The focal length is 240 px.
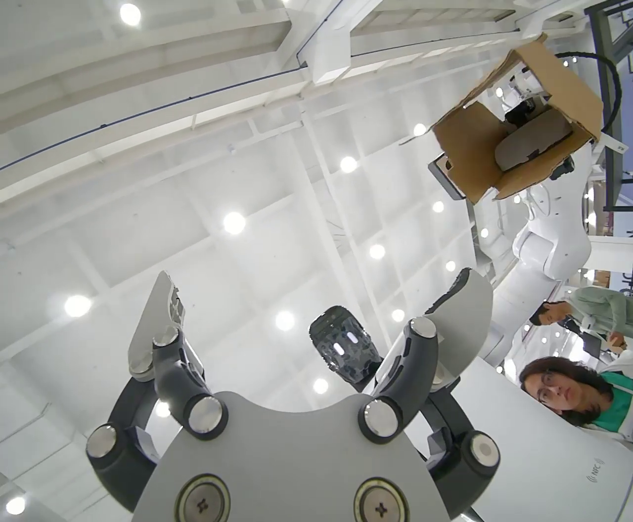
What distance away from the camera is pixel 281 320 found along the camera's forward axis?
4.428 metres

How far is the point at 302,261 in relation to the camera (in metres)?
4.369

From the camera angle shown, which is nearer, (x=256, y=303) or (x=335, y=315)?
(x=335, y=315)

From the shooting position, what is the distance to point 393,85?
4264mm

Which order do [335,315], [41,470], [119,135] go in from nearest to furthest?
[335,315], [119,135], [41,470]

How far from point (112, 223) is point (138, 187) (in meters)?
0.648

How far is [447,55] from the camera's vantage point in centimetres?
416.9

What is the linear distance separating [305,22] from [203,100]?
1803 millimetres

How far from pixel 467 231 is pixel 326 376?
15.588ft

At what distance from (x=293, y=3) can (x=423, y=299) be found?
19.535ft

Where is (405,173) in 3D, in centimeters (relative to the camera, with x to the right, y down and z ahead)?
(227.5, -176.2, 469.8)

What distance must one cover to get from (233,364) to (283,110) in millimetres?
4483

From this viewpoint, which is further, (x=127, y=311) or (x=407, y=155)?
(x=407, y=155)

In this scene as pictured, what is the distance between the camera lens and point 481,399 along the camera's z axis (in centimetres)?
38.4

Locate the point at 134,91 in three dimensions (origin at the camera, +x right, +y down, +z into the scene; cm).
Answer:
(-218.2, -233.4, 316.8)

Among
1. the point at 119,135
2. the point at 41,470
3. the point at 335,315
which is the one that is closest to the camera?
the point at 335,315

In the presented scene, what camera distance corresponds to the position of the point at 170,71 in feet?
10.616

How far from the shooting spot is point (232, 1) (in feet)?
10.075

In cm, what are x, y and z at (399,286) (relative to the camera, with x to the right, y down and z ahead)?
(230.8, 61.7, 512.3)

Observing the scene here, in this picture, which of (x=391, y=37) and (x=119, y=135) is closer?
(x=119, y=135)

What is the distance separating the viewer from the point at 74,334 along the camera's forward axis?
136.81 inches

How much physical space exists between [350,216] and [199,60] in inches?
133.11

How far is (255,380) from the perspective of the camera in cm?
447.9
